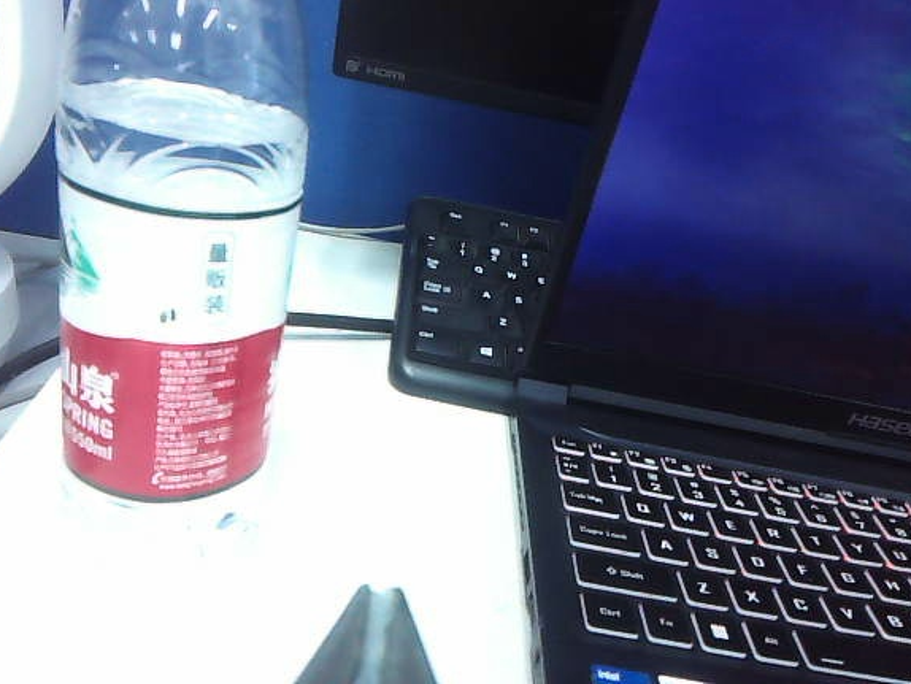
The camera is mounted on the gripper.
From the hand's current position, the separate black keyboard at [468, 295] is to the right.
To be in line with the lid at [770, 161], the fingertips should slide 13.0 cm right.
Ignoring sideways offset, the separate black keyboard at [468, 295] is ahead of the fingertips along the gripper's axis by 28.4 cm.
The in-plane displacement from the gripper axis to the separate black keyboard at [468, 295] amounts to 1.7 cm right and 10.8 cm down.
